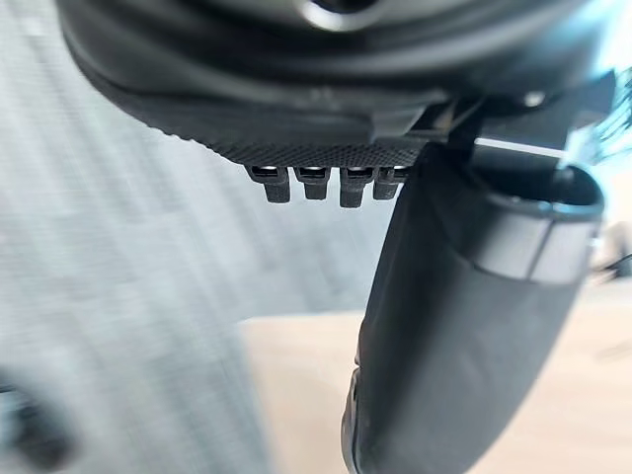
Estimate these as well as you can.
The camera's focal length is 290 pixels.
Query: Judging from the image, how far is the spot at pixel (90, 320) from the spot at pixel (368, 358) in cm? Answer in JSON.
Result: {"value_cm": 62.8}
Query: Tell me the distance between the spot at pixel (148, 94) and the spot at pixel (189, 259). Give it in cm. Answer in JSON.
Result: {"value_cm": 65.2}
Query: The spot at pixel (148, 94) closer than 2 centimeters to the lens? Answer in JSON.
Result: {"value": false}
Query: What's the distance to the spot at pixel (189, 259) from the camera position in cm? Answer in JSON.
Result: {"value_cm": 63.8}
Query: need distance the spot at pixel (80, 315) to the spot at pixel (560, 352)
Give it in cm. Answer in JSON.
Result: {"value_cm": 66.3}
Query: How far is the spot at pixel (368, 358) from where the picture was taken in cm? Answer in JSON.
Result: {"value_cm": 6.4}
